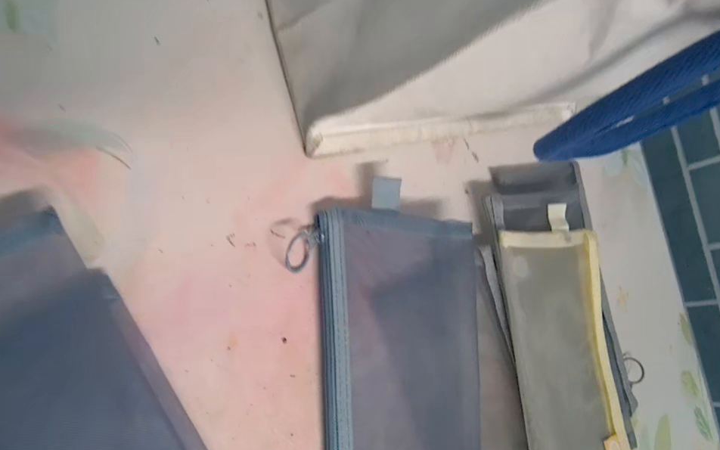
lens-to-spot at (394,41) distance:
28.9 centimeters
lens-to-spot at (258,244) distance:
30.0 centimeters
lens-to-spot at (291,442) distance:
28.6 centimeters
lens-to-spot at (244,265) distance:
29.2 centimeters
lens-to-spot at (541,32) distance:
24.5 centimeters
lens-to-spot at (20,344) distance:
21.3 centimeters
